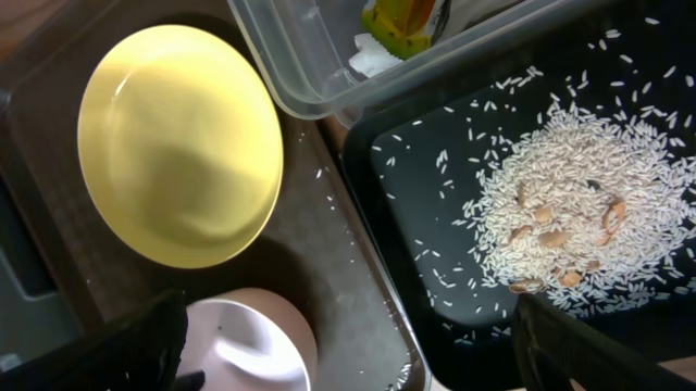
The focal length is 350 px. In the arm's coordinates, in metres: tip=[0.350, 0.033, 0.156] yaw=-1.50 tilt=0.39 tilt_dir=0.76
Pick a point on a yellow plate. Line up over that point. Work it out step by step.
Yellow plate: pixel (179, 141)
Spot straight below the gripper: (404, 214)
Error right in the image ≈ -0.182 m
Error up in the image ≈ 0.052 m
Image right, in the arm's axes = (cos(yaw), sin(yaw)) = (cos(-1.50), sin(-1.50)) = (0.071, -0.997)
Image up, in the arm's axes = (-sin(yaw), cos(yaw)) = (0.997, 0.071)
Move = error right * image right + error up * image up = -0.182 * (0.071, -0.997) + 0.052 * (0.997, 0.071) = (0.039, 0.185) m
Goal = tip + move = (0.350, 0.033) + (0.039, 0.185) = (0.389, 0.218) m
Length of the move = sqrt(0.039^2 + 0.185^2) = 0.189 m
Lined up before the move (within 0.02 m)? 0.189 >= 0.02, so no
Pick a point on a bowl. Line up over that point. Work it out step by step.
Bowl: pixel (250, 347)
Spot straight below the gripper: (404, 214)
Error right in the image ≈ -0.123 m
Error up in the image ≈ -0.118 m
Image right, in the arm's axes = (cos(yaw), sin(yaw)) = (cos(-1.50), sin(-1.50)) = (0.071, -0.997)
Image up, in the arm's axes = (-sin(yaw), cos(yaw)) = (0.997, 0.071)
Move = error right * image right + error up * image up = -0.123 * (0.071, -0.997) + (-0.118) * (0.997, 0.071) = (-0.126, 0.114) m
Goal = tip + move = (0.350, 0.033) + (-0.126, 0.114) = (0.224, 0.147) m
Length of the move = sqrt((-0.126)^2 + 0.114^2) = 0.170 m
Lined up before the move (within 0.02 m)? 0.170 >= 0.02, so no
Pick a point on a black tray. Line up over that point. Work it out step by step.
Black tray: pixel (654, 327)
Spot straight below the gripper: (404, 214)
Error right in the image ≈ 0.157 m
Error up in the image ≈ -0.064 m
Image right, in the arm's axes = (cos(yaw), sin(yaw)) = (cos(-1.50), sin(-1.50)) = (0.071, -0.997)
Image up, in the arm's axes = (-sin(yaw), cos(yaw)) = (0.997, 0.071)
Move = error right * image right + error up * image up = 0.157 * (0.071, -0.997) + (-0.064) * (0.997, 0.071) = (-0.053, -0.161) m
Goal = tip + move = (0.350, 0.033) + (-0.053, -0.161) = (0.297, -0.128) m
Length of the move = sqrt((-0.053)^2 + (-0.161)^2) = 0.169 m
Lined up before the move (within 0.02 m)? 0.169 >= 0.02, so no
